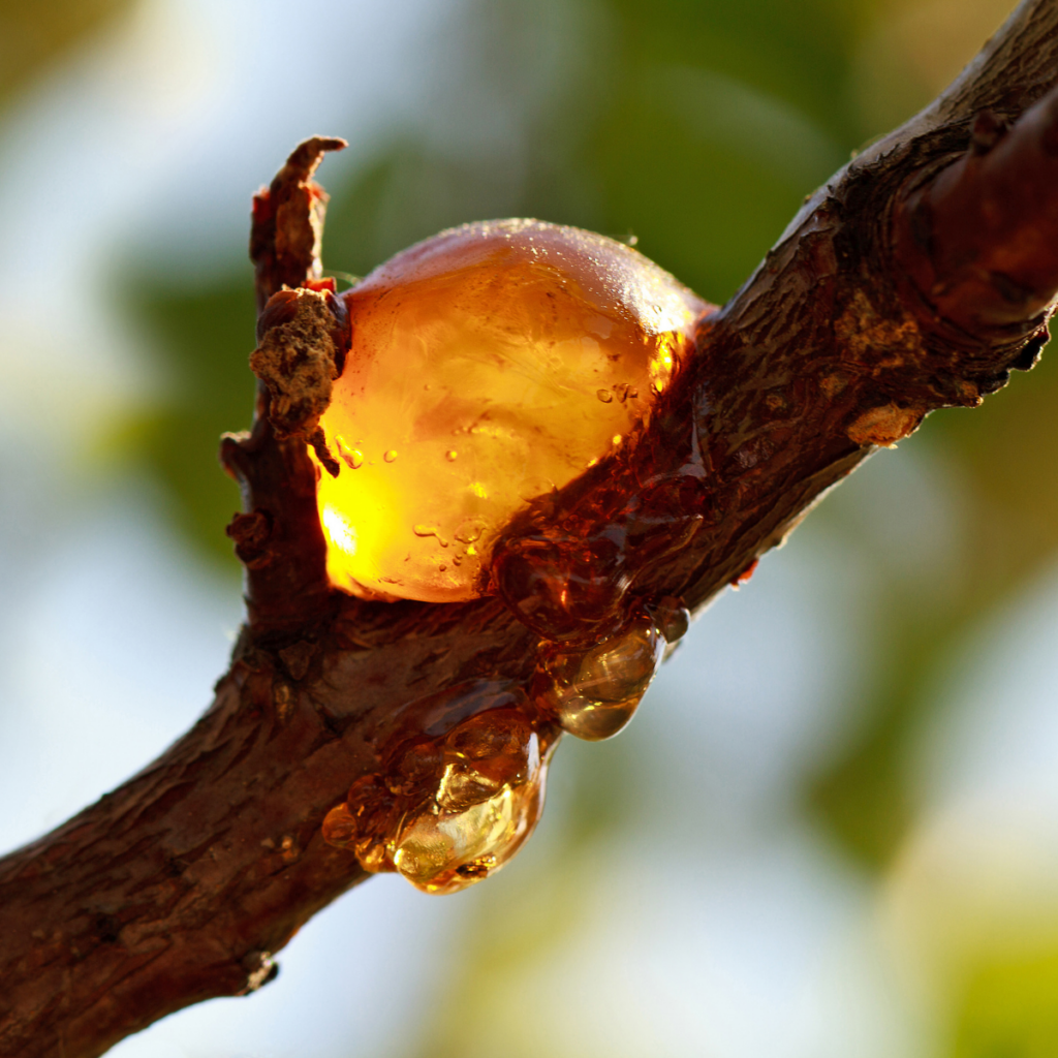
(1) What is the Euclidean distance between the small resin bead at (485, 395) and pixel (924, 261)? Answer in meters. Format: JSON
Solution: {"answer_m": 0.019}
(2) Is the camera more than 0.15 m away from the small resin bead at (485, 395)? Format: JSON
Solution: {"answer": false}
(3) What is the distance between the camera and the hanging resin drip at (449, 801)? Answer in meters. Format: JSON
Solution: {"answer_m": 0.066}
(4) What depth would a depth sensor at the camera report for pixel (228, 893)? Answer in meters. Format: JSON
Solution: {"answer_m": 0.072}
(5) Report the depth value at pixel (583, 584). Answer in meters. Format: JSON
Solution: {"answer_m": 0.063}
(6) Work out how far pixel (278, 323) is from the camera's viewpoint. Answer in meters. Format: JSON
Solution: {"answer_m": 0.062}
